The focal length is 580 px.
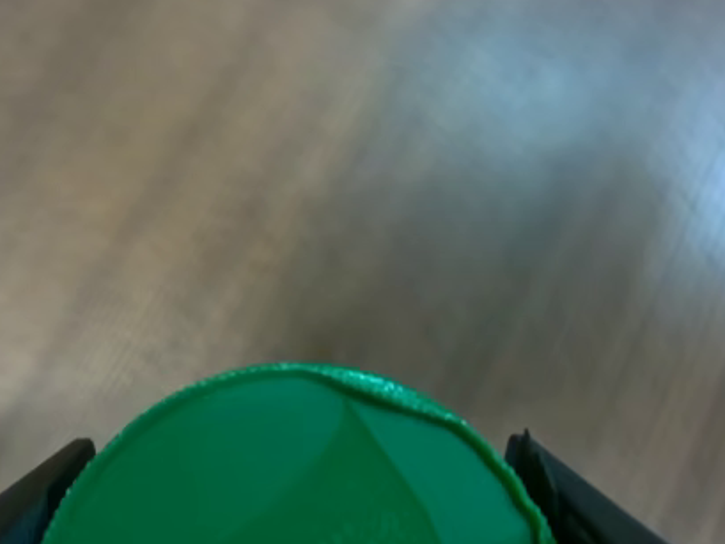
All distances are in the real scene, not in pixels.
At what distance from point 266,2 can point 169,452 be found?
7.96 inches

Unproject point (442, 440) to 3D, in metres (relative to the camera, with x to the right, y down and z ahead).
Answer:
(0.010, 0.021, 0.075)

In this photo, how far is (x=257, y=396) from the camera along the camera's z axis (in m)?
0.07

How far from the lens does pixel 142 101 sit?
0.693 ft

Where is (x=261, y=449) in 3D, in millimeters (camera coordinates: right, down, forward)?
(-13, 22, 72)

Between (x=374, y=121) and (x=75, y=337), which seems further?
(x=374, y=121)

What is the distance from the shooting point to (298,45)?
0.730ft

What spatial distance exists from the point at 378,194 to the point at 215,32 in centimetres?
9.1

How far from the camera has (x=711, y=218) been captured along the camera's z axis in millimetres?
229

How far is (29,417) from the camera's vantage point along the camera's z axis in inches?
7.37

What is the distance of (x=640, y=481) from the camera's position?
0.684 ft

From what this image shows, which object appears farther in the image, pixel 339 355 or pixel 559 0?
pixel 559 0

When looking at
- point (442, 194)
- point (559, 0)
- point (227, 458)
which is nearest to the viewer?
point (227, 458)

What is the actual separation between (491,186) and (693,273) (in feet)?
0.26

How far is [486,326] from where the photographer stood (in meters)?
0.21

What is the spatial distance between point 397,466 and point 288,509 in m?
0.01

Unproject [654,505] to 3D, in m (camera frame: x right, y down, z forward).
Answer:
(0.099, 0.080, 0.208)

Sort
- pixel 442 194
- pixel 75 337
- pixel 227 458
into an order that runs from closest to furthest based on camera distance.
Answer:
1. pixel 227 458
2. pixel 75 337
3. pixel 442 194

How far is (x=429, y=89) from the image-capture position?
225mm

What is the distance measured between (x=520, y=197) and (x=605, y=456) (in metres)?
0.10

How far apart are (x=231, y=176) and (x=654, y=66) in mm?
173

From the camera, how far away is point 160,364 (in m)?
0.20
